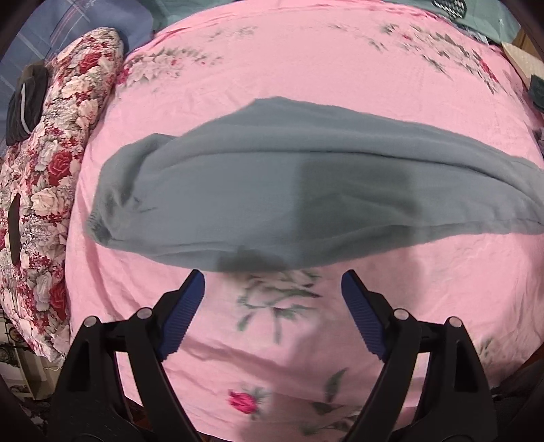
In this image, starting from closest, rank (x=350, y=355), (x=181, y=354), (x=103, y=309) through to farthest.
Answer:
1. (x=350, y=355)
2. (x=181, y=354)
3. (x=103, y=309)

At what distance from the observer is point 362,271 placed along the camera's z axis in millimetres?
153

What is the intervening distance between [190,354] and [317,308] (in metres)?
0.127

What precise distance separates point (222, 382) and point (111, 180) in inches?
9.78

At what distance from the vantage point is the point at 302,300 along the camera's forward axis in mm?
156

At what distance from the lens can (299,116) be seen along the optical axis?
20.3 centimetres

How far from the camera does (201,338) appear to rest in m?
0.160

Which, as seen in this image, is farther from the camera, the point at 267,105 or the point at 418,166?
the point at 267,105

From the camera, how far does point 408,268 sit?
0.144 metres

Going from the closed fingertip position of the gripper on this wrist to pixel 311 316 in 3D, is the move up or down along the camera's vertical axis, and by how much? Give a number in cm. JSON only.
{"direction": "down", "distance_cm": 4.4}

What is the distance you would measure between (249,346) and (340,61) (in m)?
0.354

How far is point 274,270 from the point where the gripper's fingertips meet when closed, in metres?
0.038

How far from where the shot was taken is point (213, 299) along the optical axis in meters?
0.171

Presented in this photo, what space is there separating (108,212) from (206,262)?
149mm

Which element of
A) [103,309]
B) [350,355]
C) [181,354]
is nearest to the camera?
[350,355]

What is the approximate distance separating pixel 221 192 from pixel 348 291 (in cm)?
14.5

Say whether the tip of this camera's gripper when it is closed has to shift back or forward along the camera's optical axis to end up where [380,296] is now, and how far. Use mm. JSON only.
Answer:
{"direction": "back", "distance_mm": 47}

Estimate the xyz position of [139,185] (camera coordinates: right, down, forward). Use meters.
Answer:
(-0.152, -0.036, 0.205)

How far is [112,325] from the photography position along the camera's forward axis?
6.2 cm

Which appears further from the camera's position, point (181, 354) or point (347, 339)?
point (181, 354)

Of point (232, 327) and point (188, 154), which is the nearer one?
point (232, 327)

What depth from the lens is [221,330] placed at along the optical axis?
0.160 metres

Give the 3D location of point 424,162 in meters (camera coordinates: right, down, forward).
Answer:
(0.154, -0.054, 0.164)

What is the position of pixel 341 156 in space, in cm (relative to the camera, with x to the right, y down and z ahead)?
(6.6, -5.6, 18.4)

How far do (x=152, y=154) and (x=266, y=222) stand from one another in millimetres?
156

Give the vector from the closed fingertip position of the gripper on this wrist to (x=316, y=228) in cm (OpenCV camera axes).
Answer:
(3.6, -2.5, 3.6)

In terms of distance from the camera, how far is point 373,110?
0.192 meters
